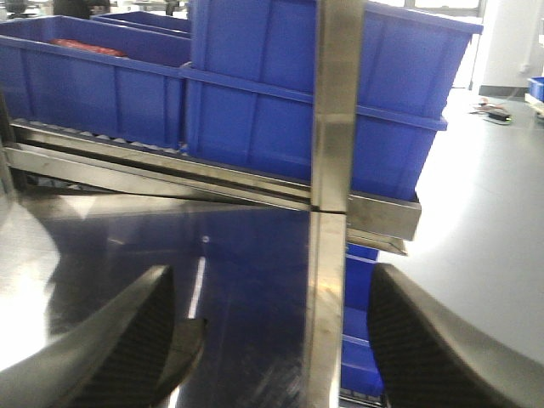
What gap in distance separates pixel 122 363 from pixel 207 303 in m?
0.450

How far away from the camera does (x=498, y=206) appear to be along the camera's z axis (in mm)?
2617

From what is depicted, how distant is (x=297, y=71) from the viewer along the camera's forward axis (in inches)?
28.94

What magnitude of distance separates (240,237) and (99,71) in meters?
0.462

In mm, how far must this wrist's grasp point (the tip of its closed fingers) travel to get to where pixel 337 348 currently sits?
366

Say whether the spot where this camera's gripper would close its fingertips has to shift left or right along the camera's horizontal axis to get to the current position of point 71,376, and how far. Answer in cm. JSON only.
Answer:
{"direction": "left", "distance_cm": 3.1}

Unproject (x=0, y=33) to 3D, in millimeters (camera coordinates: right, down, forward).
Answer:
(-560, -324, 874)

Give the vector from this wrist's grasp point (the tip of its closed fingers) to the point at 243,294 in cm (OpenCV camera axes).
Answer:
(-3.6, 10.2, 41.1)

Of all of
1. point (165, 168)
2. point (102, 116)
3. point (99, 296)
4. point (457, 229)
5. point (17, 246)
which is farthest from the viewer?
point (457, 229)

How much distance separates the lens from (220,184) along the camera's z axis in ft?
2.626

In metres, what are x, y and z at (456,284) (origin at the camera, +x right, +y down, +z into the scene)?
(0.857, 0.440, 1.970)

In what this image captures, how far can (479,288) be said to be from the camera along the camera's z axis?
1946 millimetres

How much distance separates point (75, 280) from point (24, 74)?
0.545 metres

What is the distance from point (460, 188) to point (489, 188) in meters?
0.190

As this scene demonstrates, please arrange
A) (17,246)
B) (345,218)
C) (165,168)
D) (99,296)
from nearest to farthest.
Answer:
(99,296), (17,246), (345,218), (165,168)

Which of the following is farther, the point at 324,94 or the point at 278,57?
the point at 278,57

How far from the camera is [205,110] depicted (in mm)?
798

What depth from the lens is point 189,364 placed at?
425 mm

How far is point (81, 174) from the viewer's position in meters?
0.795

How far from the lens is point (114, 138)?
2.978 feet

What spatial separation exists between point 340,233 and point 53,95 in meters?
0.660

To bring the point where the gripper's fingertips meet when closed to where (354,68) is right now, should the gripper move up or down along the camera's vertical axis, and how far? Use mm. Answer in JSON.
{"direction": "up", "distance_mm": 210}

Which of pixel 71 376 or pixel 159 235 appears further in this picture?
pixel 159 235

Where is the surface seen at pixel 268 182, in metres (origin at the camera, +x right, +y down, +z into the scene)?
(-0.006, -0.014, 0.788)

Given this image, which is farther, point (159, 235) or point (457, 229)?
point (457, 229)

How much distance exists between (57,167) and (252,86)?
398 millimetres

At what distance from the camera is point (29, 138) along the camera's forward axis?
0.833 meters
